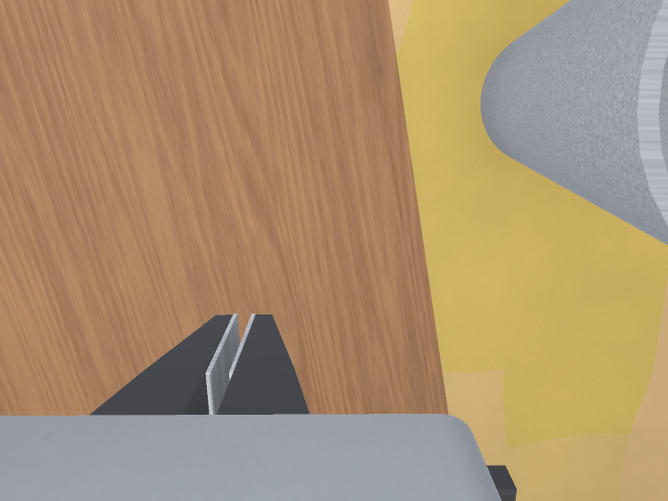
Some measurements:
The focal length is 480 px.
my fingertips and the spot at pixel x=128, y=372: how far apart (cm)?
Looks like 8.8 centimeters.
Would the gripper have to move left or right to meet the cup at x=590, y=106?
The answer is right.
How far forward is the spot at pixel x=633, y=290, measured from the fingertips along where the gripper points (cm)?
Estimated 5.1 centimeters.
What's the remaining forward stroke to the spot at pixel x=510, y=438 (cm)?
Something like 5.0 centimeters.
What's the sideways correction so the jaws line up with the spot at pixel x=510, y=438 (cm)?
10.2 centimeters right.
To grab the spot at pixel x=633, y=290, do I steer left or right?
Right for the spot at pixel x=633, y=290.
